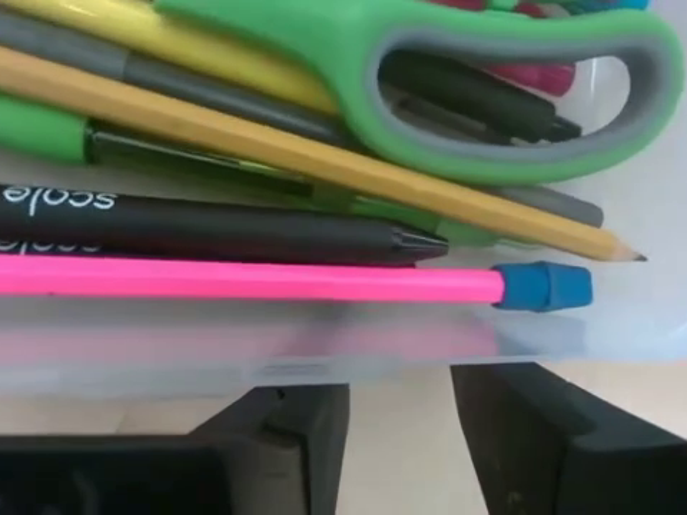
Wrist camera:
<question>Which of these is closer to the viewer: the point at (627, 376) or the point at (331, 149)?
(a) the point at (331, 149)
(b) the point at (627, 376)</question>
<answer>a</answer>
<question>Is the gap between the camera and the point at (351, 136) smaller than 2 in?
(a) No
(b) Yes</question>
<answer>a</answer>
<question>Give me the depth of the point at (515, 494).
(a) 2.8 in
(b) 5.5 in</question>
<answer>a</answer>
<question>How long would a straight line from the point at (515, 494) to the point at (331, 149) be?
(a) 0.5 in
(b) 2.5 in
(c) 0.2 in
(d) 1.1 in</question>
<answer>b</answer>
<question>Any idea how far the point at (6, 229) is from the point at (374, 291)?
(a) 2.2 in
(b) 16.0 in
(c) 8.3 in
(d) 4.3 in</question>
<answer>a</answer>
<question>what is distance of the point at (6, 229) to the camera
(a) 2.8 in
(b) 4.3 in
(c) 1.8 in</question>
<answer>a</answer>
